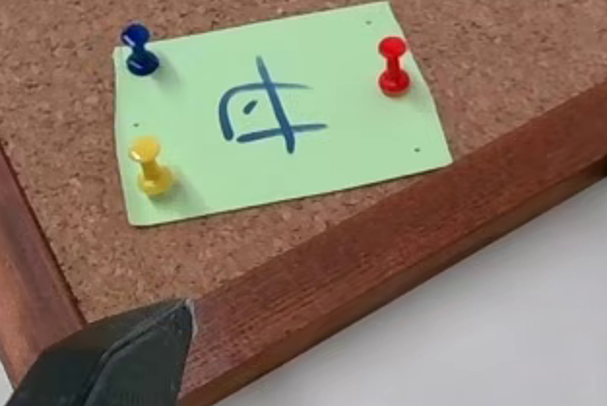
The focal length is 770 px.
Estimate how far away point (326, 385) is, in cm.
16.9
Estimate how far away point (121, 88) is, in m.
0.19
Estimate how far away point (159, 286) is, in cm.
16.7
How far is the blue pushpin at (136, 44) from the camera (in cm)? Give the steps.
True size: about 1.2 cm
Edge pixels: (131, 23), (145, 74)
Apparent size = sqrt((145 - 131)^2 + (74 - 23)^2) = 53 px
Depth = focal length * true size / apparent size = 770 * 1.2 / 53 = 17.4 cm
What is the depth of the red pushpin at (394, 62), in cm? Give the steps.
True size: about 1.5 cm
Edge pixels: (394, 35), (394, 96)
Apparent size = 96 - 35 = 61 px
Depth = focal length * true size / apparent size = 770 * 1.5 / 61 = 18.9 cm
